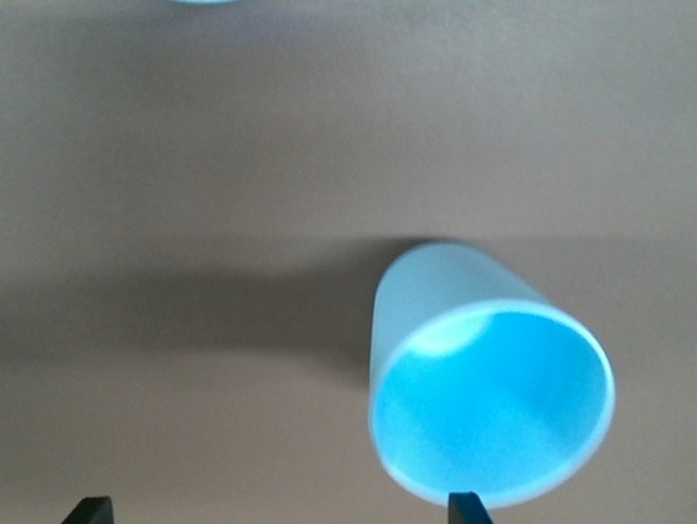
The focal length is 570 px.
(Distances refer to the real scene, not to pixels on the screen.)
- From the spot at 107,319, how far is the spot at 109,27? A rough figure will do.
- 0.12 m
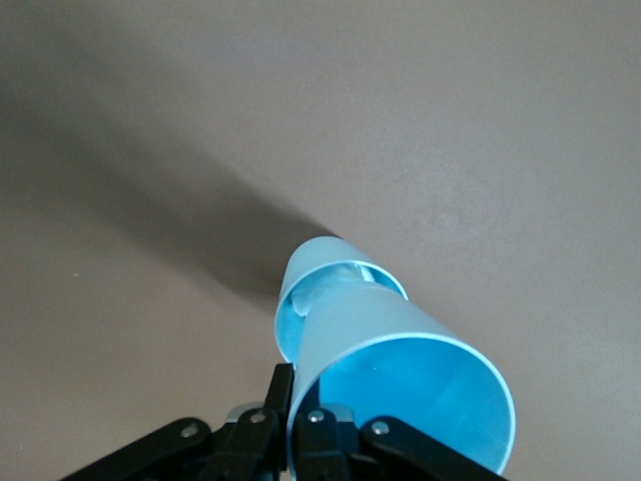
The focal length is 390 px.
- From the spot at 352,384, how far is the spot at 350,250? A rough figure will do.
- 0.09 m
